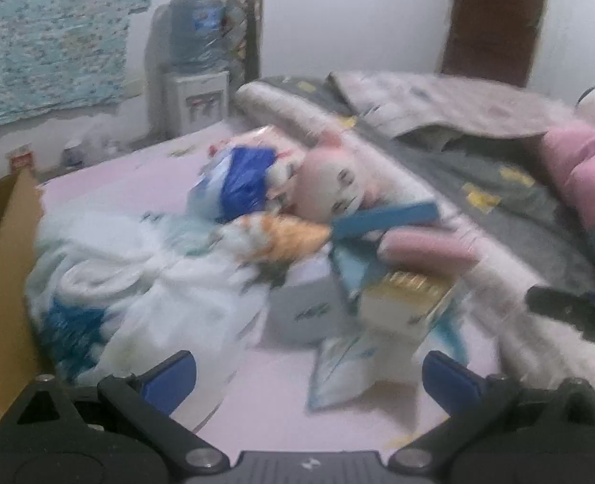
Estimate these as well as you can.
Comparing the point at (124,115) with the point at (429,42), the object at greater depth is the point at (429,42).
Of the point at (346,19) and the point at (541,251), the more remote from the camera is the point at (346,19).
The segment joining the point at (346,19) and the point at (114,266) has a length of 220.8 centimetres.
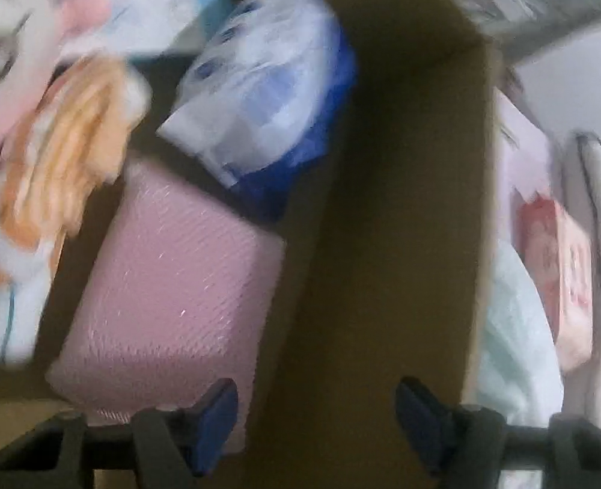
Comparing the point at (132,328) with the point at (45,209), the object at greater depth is the point at (132,328).
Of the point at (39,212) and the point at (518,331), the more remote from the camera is the point at (518,331).
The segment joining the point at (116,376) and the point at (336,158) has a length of 18.4 centimetres.
